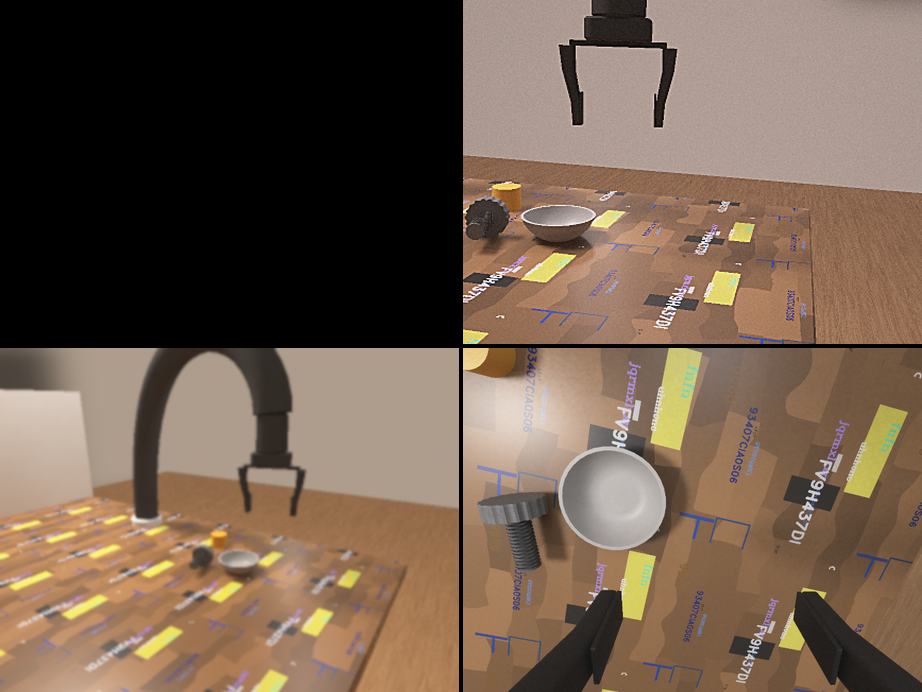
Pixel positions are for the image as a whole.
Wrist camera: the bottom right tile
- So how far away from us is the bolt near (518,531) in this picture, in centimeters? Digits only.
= 22.9
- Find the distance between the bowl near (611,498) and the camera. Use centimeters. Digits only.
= 25.0
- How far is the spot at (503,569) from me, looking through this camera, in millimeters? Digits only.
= 273
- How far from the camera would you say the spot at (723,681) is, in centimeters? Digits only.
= 32.4
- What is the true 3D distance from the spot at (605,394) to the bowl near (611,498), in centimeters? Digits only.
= 8.5
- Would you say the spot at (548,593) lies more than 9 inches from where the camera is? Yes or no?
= Yes.
